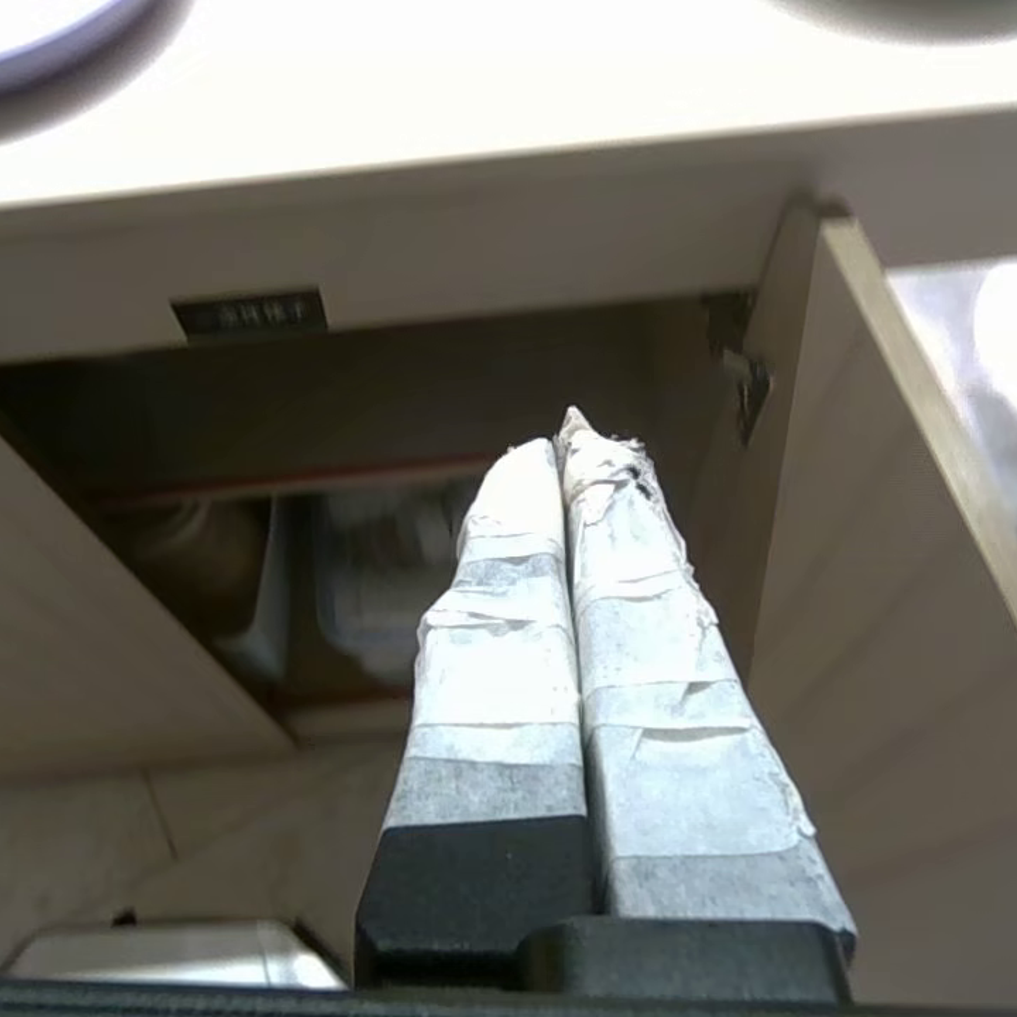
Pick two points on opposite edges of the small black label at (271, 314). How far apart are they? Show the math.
Actual size ≈ 6.6 cm
Opposite edges: (180, 322), (323, 310)
Size in the image = sqrt((323 - 180)^2 + (322 - 310)^2) = 144 px
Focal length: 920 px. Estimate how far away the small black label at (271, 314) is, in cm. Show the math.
Distance from the camera = focal length * actual size / size in the image = 920 * 6.6 / 144 = 42.2 cm
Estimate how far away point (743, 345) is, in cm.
46.7
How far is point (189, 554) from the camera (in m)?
0.881
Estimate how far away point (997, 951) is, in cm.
33.6
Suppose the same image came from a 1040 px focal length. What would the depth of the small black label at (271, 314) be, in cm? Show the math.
Distance from the camera = focal length * actual size / size in the image = 1040 * 6.6 / 144 = 47.7 cm
